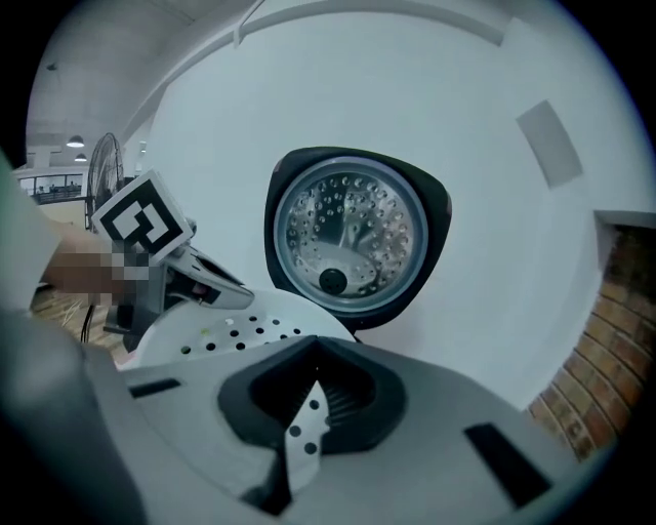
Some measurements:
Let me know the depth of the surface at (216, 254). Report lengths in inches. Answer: 22.0 in
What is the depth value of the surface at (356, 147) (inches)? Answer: 13.4 in
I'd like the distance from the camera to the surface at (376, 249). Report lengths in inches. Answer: 8.4 in
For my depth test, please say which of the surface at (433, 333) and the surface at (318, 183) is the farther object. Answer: the surface at (433, 333)
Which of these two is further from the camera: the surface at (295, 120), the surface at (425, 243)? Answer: the surface at (295, 120)
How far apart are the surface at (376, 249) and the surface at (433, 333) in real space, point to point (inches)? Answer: 14.8 in
